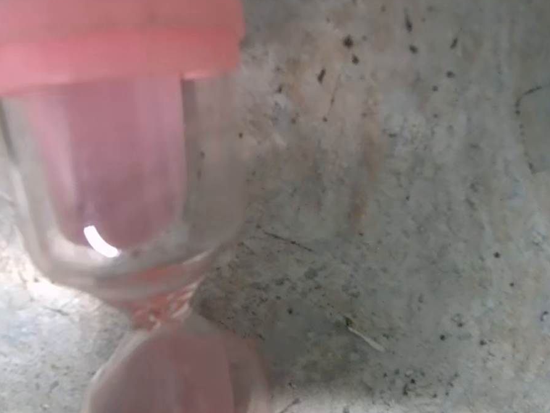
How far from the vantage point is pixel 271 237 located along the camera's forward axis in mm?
100

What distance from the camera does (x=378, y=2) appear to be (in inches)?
3.57

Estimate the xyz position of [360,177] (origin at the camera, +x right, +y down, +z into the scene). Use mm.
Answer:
(20, -6, 99)

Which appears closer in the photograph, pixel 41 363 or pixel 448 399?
pixel 41 363

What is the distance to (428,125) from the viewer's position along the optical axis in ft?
0.324

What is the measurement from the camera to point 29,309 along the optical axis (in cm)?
9.5

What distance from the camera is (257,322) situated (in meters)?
0.105

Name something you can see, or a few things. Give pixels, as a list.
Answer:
- pink glass hourglass (141, 287)

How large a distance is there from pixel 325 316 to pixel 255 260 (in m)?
0.023

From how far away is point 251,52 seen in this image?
0.293ft

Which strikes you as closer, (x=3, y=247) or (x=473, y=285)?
(x=3, y=247)

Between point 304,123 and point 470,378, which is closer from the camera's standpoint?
point 304,123

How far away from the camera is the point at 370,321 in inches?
4.31

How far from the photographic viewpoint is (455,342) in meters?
0.115

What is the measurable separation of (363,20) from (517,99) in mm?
41

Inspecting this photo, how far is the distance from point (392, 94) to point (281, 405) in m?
0.079

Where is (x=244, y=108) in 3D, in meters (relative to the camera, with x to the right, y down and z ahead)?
(-0.007, -0.020, 0.092)
